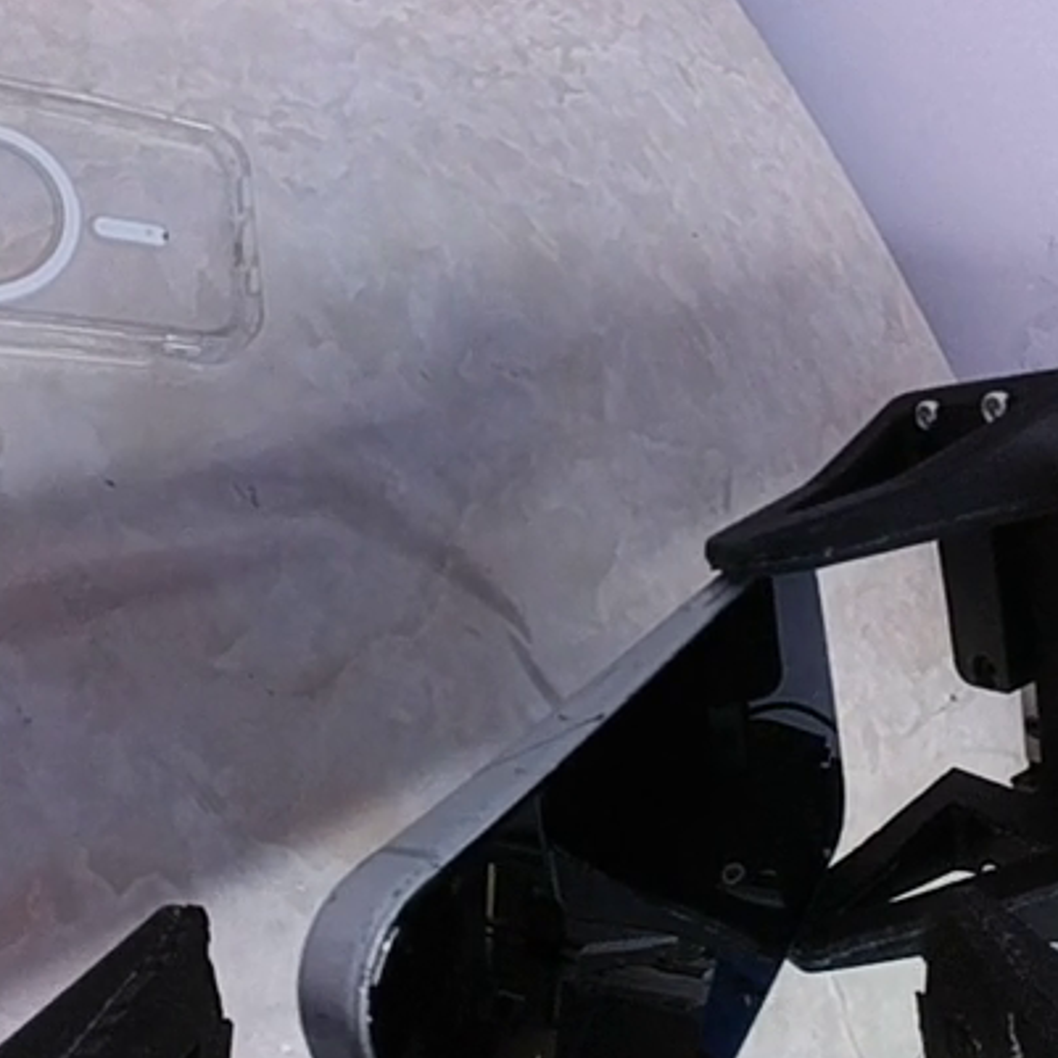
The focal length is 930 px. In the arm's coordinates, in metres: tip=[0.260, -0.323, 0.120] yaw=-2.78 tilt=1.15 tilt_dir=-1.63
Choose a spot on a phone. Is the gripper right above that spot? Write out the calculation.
Phone: at (560, 956)
Where the gripper would land: (571, 956)
Offset right in the picture ~ -0.002 m
Offset up in the picture ~ 0.000 m
Picture right, in the arm's axes = (cos(yaw), sin(yaw)) = (cos(-2.78), sin(-2.78)) = (-0.935, -0.354)
Picture up, in the arm's axes = (-sin(yaw), cos(yaw)) = (0.354, -0.935)
Move = offset right * picture right + offset up * picture up = -0.002 * (-0.935, -0.354) + 0.000 * (0.354, -0.935) = (0.002, 0.001) m
Goal = tip + move = (0.260, -0.323) + (0.002, 0.001) = (0.262, -0.322) m
Distance to move = sqrt(0.002**2 + 0.001**2) = 0.002 m
Lined up (within 0.02 m)? 0.002 < 0.02, so yes
